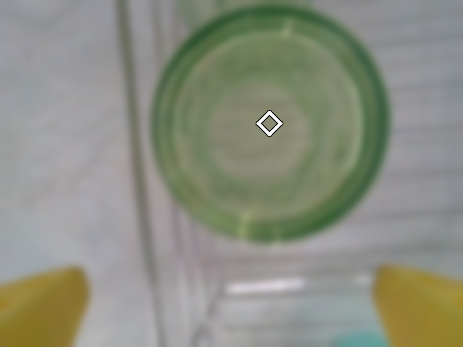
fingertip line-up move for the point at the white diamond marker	34 millimeters to the right / 9 millimeters up
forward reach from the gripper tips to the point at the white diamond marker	156 millimeters
